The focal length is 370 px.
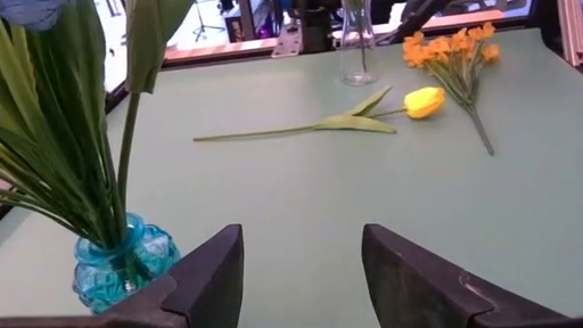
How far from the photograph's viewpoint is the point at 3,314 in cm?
29.9

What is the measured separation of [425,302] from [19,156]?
6.26 inches

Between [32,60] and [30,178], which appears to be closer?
[32,60]

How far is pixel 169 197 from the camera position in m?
0.411

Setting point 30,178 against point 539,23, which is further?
point 539,23

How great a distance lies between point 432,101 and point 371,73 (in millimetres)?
145

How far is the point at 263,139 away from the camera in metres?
0.488

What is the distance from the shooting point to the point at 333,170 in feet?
1.364

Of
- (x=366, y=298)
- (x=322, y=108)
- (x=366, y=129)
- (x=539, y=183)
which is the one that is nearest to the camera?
(x=366, y=298)

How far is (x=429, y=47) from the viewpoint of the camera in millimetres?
581

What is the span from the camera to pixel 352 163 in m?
0.421

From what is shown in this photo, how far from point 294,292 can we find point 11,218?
0.357 m

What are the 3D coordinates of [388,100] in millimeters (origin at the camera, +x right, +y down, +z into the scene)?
(133, -87, 521)

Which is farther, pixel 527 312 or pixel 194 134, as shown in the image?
pixel 194 134

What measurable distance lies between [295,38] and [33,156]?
65.3 centimetres

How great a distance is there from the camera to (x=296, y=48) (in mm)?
697

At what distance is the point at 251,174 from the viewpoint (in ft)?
1.410

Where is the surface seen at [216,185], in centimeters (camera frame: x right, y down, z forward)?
(-8.7, 2.4, 42.1)

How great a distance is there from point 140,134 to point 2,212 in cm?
20.2

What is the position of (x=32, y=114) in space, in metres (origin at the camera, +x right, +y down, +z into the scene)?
(-0.087, -0.017, 0.119)

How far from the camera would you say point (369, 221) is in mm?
345

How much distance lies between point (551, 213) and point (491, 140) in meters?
0.117

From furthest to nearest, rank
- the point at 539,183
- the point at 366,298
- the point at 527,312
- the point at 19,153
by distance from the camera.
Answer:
1. the point at 539,183
2. the point at 366,298
3. the point at 19,153
4. the point at 527,312
